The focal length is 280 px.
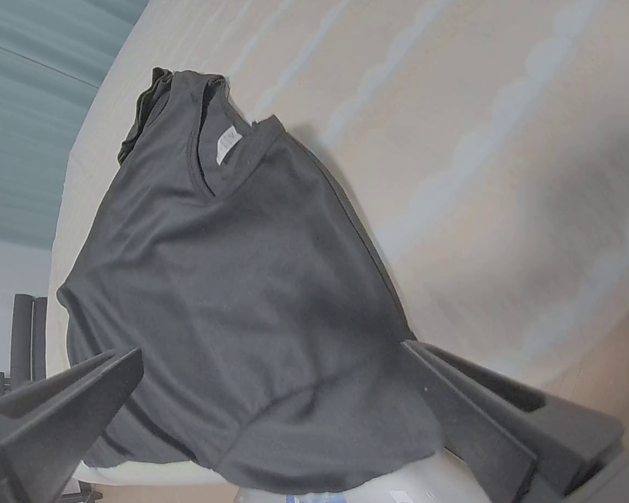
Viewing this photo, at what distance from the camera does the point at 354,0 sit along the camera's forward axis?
0.163 m

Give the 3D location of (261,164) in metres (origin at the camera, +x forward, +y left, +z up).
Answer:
(0.186, 0.036, 0.059)

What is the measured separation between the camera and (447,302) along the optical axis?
0.120 metres

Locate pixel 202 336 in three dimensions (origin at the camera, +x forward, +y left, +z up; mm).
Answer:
(199, 82, -66)

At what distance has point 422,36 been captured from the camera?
0.437 feet

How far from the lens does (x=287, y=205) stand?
0.171 meters

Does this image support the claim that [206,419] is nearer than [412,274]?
No

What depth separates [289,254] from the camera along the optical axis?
16.6cm

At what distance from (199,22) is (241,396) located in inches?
19.03

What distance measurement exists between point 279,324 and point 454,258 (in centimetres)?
9.8

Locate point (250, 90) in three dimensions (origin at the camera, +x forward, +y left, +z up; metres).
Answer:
(0.216, 0.053, 0.139)

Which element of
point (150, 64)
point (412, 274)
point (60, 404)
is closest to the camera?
point (60, 404)

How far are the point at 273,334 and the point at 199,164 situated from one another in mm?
168

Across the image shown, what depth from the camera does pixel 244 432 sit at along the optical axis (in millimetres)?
165

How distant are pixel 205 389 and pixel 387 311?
0.481 ft

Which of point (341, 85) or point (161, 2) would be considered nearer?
point (341, 85)

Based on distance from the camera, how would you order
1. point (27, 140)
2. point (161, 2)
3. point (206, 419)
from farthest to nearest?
point (27, 140), point (161, 2), point (206, 419)

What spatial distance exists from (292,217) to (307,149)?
4.5 cm

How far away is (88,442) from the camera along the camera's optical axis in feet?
0.181

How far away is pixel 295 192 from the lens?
0.552 feet

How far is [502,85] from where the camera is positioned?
0.356 feet

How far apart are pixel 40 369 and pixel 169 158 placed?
230.1 cm

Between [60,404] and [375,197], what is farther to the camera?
[375,197]
